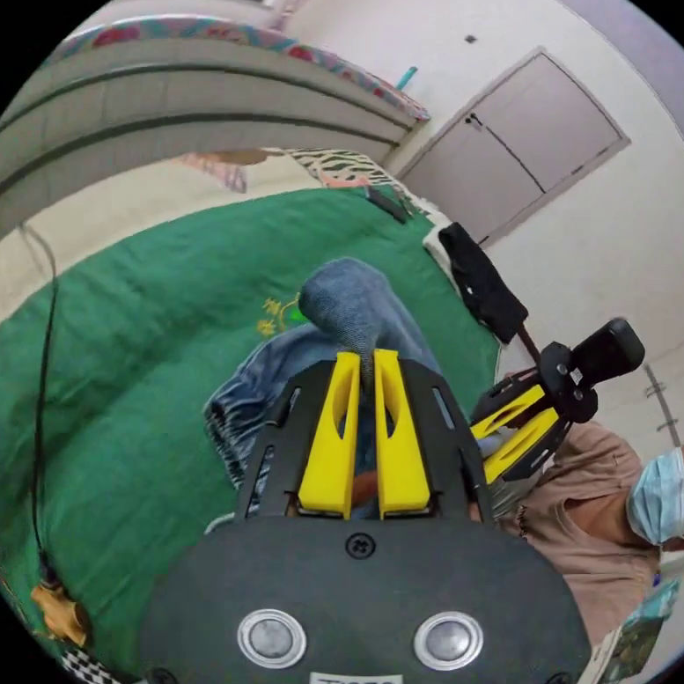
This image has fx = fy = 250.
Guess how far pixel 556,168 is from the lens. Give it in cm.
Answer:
Close to 159.2 cm.
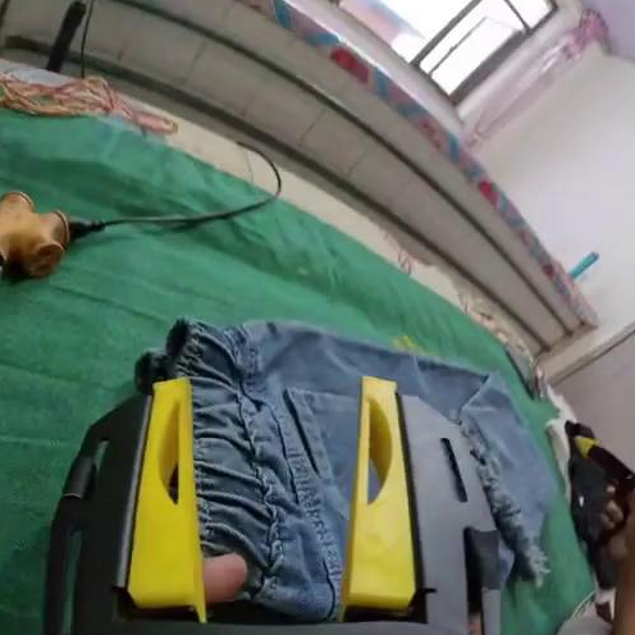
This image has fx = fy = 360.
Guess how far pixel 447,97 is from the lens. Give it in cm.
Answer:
Close to 382.5 cm.
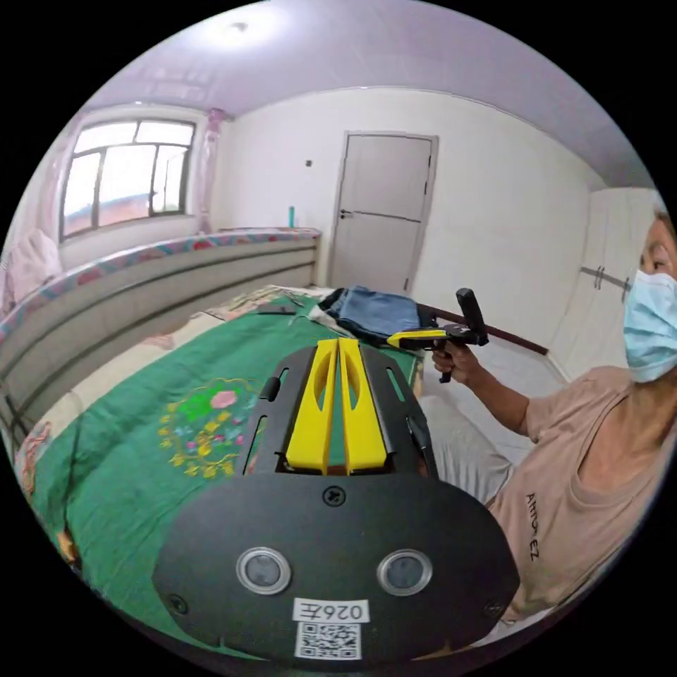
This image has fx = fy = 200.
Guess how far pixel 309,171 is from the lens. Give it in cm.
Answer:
Close to 237.8 cm.
